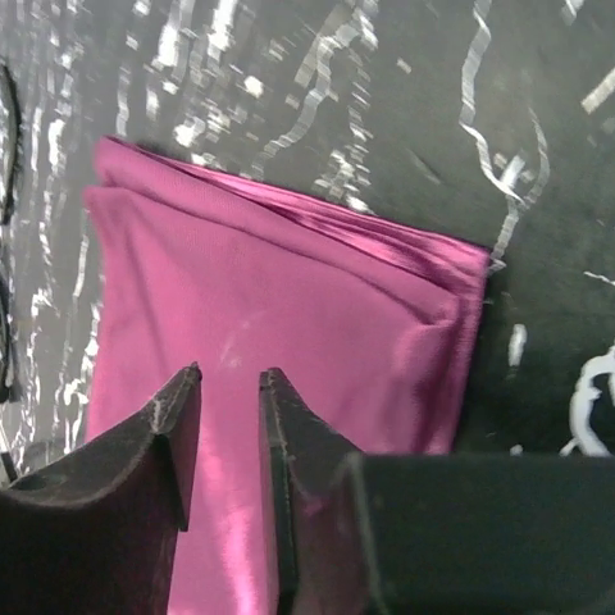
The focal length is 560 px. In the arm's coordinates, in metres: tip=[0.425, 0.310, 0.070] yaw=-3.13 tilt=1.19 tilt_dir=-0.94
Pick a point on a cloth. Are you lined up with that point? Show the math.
Cloth: pixel (263, 281)
Going straight down, the gripper lands at: (356, 365)
Offset right in the image ≈ -0.048 m
Offset up in the image ≈ 0.029 m
Image right, in the arm's axes = (cos(yaw), sin(yaw)) = (cos(-3.13), sin(-3.13)) = (-1.000, -0.012)
Image up, in the arm's axes = (-sin(yaw), cos(yaw)) = (0.012, -1.000)
Move = offset right · image right + offset up · image up = -0.048 · (-1.000, -0.012) + 0.029 · (0.012, -1.000) = (0.048, -0.028) m
New position = tip + move = (0.425, 0.310) + (0.048, -0.028) = (0.473, 0.282) m
Distance to move = √(0.048² + (-0.028)²) = 0.056 m
Lined up (within 0.02 m)? 0.056 ≥ 0.02, so no
